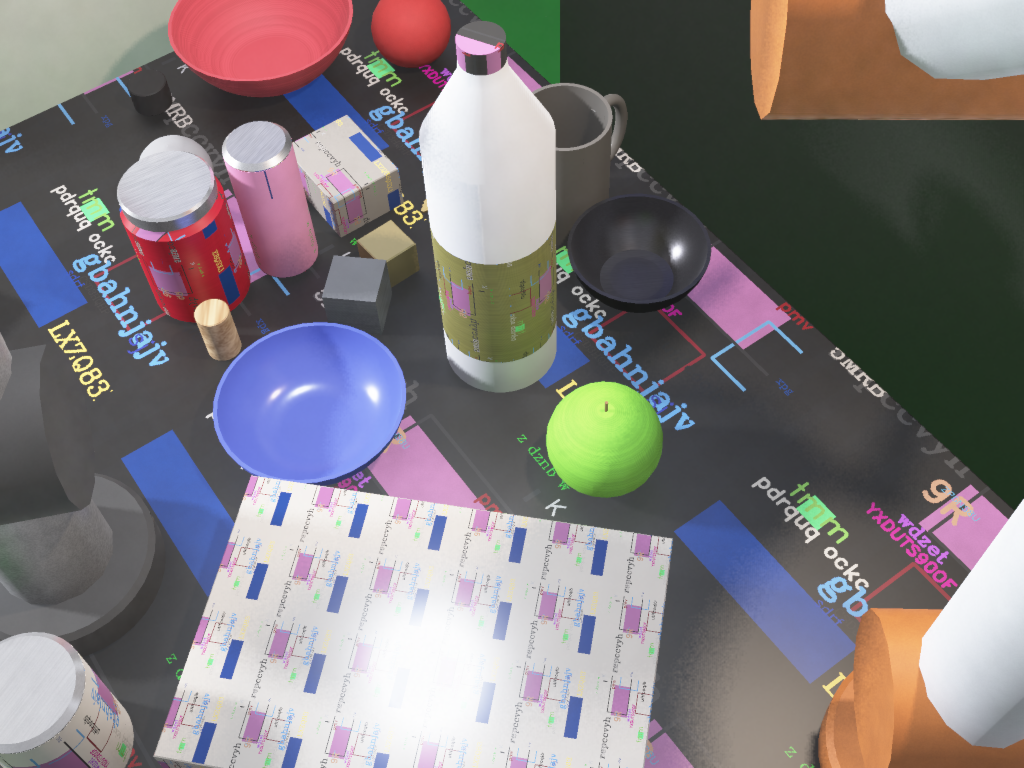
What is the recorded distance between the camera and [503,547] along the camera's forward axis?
83.2 centimetres

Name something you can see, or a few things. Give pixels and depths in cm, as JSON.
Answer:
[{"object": "block", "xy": [358, 293], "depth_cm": 97.5}, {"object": "bowl", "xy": [310, 403], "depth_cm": 96.5}]

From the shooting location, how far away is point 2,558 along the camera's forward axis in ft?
2.577

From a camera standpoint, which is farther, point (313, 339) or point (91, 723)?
point (313, 339)

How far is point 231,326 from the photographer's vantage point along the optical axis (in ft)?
3.194

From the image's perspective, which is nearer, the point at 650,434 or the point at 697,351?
the point at 650,434

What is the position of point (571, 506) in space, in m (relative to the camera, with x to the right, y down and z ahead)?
(0.043, 0.089, 0.911)

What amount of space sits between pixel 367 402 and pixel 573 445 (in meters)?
0.184

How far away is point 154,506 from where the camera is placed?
36.32 inches

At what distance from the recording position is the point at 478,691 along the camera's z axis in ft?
2.547

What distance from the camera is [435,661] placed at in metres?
0.788

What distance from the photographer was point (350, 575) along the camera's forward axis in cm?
82.4

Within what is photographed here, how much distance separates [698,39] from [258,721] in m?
0.858

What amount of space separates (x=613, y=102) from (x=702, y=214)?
1.609 feet

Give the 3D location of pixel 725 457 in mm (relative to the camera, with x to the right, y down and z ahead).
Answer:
(159, 55, 930)

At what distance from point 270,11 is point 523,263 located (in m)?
0.516

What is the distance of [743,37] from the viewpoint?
124.0cm

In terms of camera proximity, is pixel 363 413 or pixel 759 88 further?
pixel 363 413
